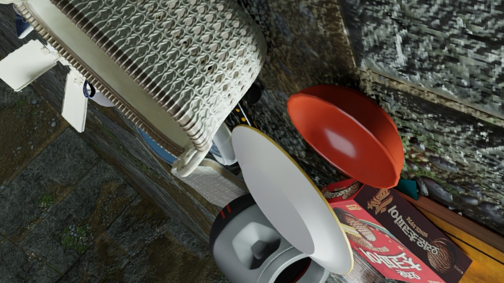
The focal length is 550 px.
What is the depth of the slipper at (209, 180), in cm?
98.0
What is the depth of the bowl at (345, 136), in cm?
49.1
